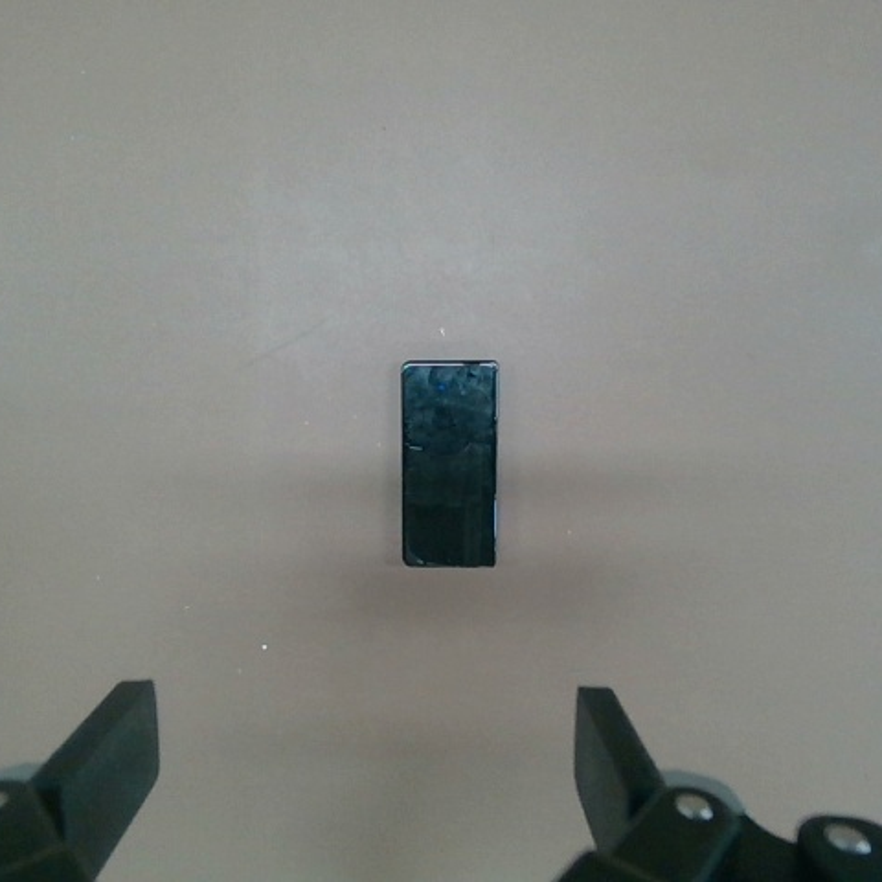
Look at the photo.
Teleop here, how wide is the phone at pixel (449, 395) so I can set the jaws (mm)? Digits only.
69

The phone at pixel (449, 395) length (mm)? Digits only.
155

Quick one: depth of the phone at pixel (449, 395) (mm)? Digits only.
530

